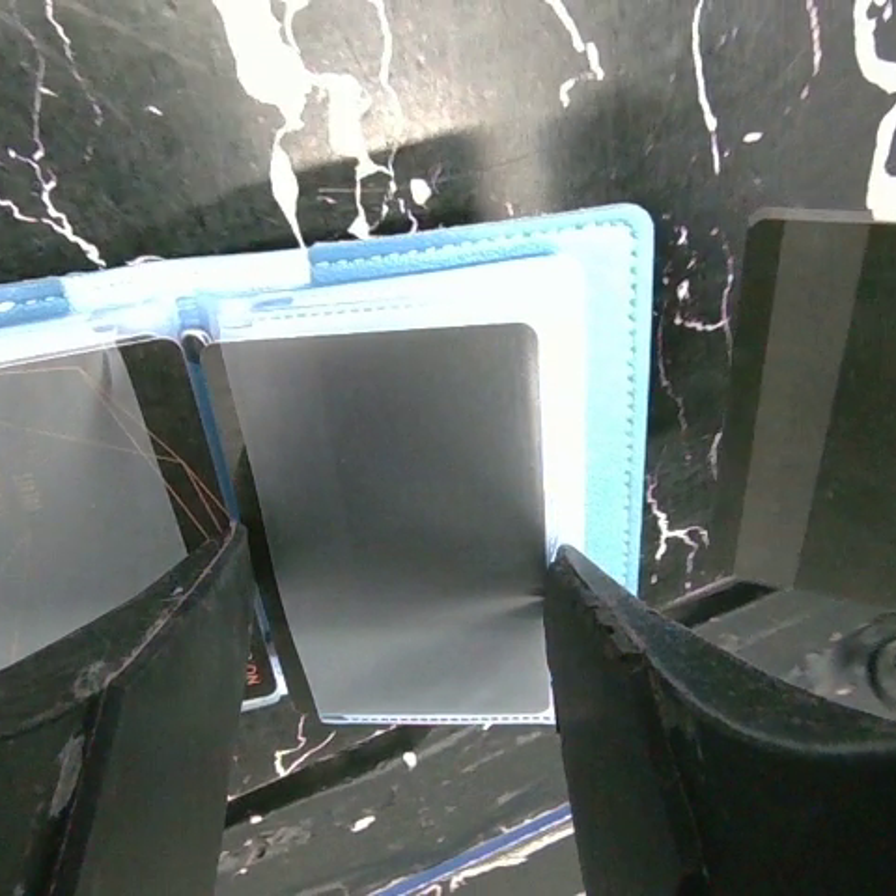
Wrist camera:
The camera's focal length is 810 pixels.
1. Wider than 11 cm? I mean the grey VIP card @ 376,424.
No
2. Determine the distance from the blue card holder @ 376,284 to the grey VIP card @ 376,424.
2.3 cm
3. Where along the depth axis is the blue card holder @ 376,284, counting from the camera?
12.9 cm
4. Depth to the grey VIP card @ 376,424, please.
13.4 cm
